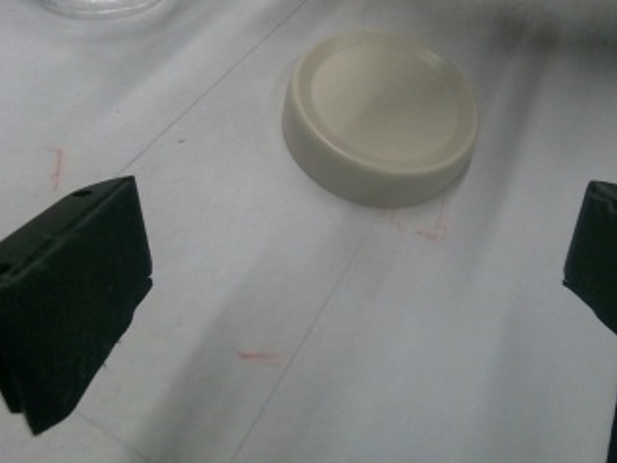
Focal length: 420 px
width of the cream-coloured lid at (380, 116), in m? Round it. Approx. 0.08 m
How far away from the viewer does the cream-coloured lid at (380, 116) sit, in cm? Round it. Approx. 17 cm
